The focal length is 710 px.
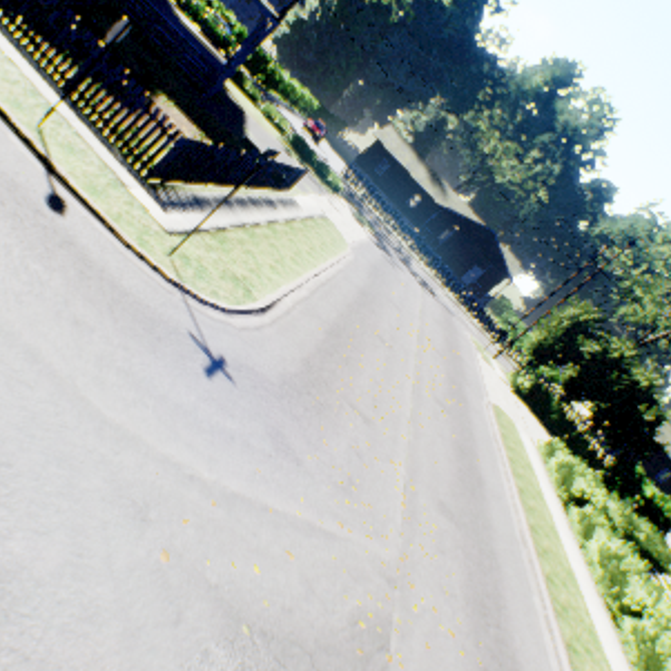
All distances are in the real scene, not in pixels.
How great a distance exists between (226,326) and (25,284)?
4558 millimetres

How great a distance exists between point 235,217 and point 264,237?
125 centimetres

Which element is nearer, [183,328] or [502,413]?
[183,328]

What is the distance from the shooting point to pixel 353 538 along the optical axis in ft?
33.9

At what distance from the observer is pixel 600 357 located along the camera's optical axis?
1743 inches

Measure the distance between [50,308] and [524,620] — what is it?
1078 centimetres

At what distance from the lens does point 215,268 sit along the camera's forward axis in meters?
13.8

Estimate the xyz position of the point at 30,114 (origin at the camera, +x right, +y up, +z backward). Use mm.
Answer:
(-5147, 3724, -11640)

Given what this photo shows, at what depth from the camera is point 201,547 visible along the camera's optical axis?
7261mm

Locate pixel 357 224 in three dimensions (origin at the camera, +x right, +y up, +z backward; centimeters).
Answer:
(125, 669, -4207)

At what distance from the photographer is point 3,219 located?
8.67 meters

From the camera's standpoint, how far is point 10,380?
663cm

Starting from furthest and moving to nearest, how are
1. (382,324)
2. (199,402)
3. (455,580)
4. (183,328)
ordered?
1. (382,324)
2. (455,580)
3. (183,328)
4. (199,402)

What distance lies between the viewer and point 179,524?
721 cm

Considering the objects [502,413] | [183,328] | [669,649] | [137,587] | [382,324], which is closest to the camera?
[137,587]

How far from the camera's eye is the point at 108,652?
539cm

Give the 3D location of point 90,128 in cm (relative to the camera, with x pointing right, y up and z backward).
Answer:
(-488, 413, -1377)

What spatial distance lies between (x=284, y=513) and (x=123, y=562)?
10.5 ft

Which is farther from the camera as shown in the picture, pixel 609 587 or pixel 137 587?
pixel 609 587

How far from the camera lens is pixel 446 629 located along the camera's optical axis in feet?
35.3

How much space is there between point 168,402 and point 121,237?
3615mm

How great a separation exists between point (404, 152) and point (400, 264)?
3518 centimetres

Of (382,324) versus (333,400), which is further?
(382,324)
